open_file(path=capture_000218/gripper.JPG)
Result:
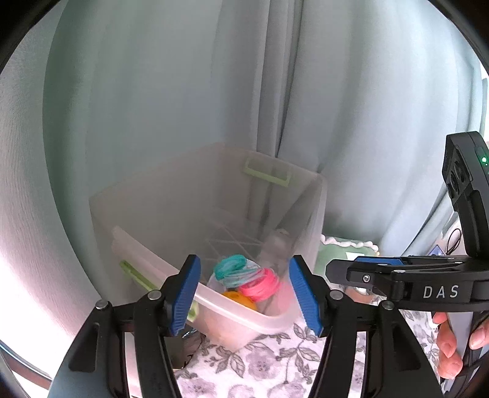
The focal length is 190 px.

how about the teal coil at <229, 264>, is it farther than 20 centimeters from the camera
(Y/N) Y
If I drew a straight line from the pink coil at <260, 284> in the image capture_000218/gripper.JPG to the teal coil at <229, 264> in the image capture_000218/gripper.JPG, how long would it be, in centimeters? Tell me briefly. Close to 6.4 centimeters.
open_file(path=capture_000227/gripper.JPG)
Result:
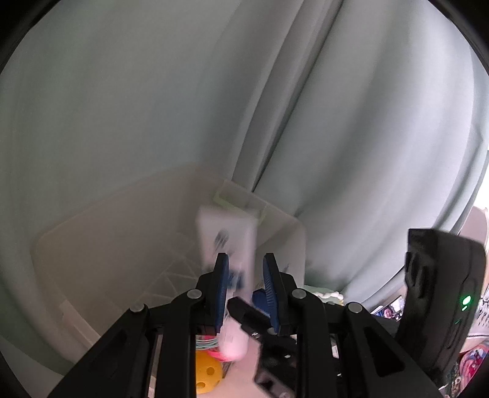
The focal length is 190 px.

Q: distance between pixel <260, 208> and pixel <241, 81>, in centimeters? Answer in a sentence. The distance is about 29.8 centimeters.
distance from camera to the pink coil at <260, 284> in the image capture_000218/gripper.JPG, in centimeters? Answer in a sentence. It's roughly 30.0 centimeters from the lens.
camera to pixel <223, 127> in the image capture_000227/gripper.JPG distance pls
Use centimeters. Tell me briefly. 39.9 centimeters.
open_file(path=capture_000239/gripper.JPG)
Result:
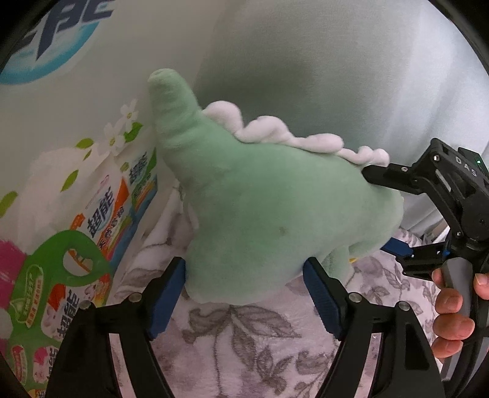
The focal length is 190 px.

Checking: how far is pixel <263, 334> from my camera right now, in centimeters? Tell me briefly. 11.8 centimeters.
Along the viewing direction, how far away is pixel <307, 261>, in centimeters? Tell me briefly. 10.7 centimeters from the camera.
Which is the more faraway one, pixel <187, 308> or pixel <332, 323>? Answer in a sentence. Pixel <187, 308> sits farther back.
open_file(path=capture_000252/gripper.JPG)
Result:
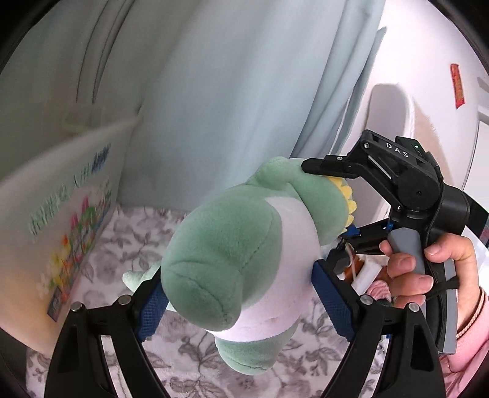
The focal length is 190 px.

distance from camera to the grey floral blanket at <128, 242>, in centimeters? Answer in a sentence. I'd say 27.1 centimeters.
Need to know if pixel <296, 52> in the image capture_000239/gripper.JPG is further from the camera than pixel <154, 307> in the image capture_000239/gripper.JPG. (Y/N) Y
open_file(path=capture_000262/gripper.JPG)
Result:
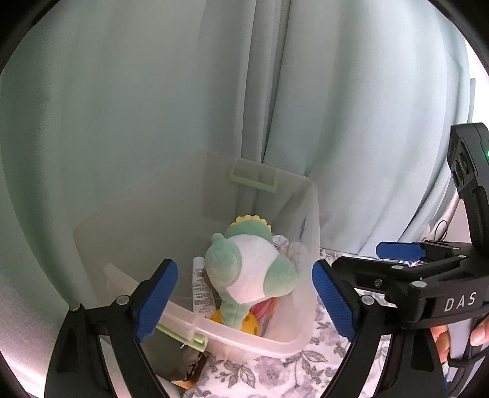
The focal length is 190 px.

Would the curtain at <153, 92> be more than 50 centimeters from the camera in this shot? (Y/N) N
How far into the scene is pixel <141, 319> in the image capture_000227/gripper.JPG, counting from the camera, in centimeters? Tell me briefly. Around 6.1 centimeters.
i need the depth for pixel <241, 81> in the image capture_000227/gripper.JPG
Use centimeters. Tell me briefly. 32.8 centimeters from the camera.
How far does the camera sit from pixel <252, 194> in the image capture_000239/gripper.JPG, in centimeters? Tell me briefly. About 10.3 centimeters from the camera.
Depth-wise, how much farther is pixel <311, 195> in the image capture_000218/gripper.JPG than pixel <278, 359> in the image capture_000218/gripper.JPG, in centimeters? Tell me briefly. 20.7 centimeters, approximately.
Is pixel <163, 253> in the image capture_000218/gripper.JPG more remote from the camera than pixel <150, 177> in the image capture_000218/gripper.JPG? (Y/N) Y
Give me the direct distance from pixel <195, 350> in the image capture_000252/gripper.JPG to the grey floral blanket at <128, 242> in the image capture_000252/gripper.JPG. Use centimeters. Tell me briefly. Approximately 20.3 centimeters.
